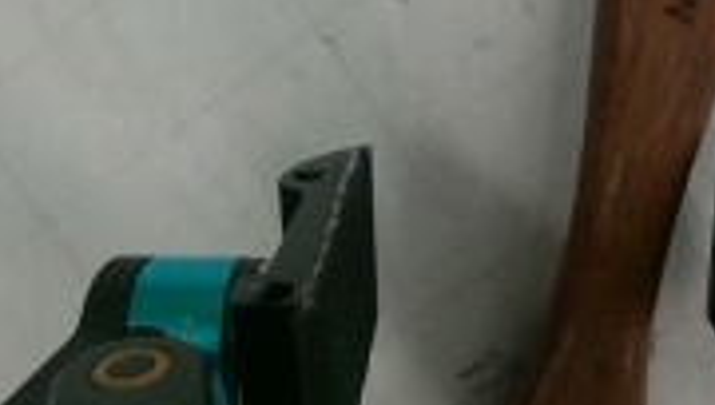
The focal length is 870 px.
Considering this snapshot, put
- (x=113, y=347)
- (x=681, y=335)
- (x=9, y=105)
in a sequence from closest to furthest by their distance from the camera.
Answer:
(x=113, y=347)
(x=681, y=335)
(x=9, y=105)

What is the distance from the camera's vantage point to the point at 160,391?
0.065 metres

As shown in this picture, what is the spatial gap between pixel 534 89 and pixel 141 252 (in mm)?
58

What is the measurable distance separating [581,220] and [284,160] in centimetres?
4.2

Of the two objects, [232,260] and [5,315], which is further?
[5,315]

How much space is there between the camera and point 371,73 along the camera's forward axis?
111mm

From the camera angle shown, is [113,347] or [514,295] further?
[514,295]

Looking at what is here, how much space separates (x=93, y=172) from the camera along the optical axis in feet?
0.399

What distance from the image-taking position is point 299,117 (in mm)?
114

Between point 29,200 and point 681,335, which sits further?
point 29,200

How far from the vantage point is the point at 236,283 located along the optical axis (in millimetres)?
74

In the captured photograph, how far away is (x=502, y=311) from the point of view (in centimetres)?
11.3

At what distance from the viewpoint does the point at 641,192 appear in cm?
8.9

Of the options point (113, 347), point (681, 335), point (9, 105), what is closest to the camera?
point (113, 347)

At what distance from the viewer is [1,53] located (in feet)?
0.399

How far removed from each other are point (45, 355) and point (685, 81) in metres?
0.095

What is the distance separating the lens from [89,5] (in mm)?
118

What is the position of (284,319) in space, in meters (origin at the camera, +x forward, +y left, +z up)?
(0.068, 0.005, -0.009)

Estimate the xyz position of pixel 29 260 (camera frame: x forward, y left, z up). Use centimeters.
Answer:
(12.6, 4.5, -0.8)

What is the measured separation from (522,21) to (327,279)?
0.048 meters

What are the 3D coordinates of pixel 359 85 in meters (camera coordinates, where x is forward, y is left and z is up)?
(0.111, -0.001, 0.015)
